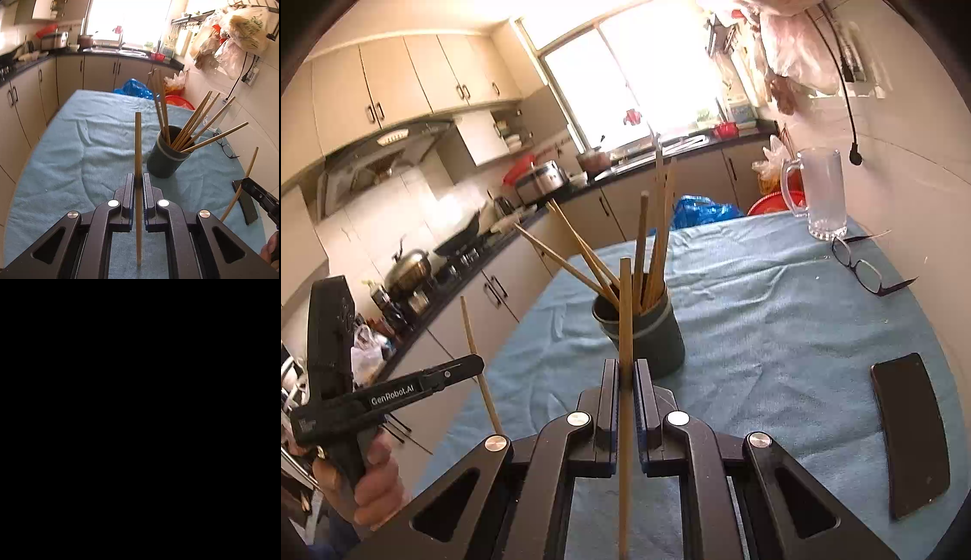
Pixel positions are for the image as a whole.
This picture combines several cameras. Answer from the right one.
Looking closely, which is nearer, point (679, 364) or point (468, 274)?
point (679, 364)

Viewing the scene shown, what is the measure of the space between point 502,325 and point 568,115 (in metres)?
1.716

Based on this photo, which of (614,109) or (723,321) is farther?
(614,109)

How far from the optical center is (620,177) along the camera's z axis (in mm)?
1421

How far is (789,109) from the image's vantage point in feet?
2.083

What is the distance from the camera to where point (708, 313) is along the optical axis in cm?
34.9

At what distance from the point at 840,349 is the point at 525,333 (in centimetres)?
51.7

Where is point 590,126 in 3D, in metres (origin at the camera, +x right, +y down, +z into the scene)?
(-0.242, -1.377, 1.805)

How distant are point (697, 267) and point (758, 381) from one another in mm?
254

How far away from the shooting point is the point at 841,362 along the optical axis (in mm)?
198

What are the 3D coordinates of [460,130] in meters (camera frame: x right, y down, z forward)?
(-1.024, -1.075, 1.210)

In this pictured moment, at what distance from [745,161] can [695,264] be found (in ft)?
3.558

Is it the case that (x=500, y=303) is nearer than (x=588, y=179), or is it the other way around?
(x=500, y=303)

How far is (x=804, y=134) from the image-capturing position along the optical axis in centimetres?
67.2

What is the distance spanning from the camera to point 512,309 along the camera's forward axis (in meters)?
1.250

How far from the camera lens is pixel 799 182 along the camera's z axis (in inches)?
36.04

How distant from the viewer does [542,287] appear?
1.470 metres
